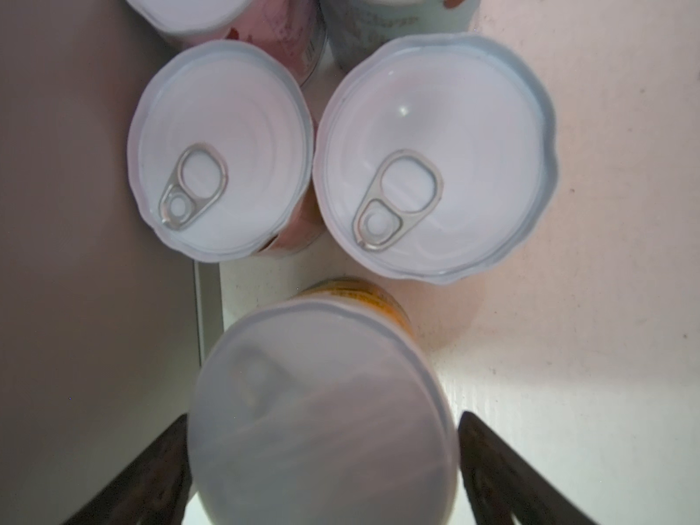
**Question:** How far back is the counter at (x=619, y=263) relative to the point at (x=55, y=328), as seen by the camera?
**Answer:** 2.6 inches.

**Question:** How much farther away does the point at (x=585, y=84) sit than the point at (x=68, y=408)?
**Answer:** 2.4 inches.

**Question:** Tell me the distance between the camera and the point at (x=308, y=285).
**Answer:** 6.4 inches.

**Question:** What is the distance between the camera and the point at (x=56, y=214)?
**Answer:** 3.3 inches.

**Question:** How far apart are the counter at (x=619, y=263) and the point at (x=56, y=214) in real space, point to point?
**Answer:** 8.9 inches.

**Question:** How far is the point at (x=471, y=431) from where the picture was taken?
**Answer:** 3.5 inches.

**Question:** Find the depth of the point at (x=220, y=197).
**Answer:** 4.1 inches.

